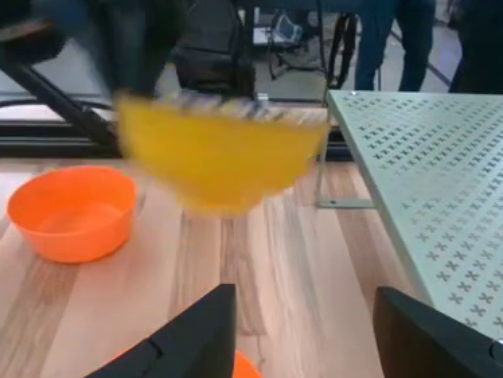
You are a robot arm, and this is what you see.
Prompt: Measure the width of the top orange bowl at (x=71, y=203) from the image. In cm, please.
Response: Just about 11.4 cm.

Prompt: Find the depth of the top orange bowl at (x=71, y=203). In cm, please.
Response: I'd say 46.6 cm.

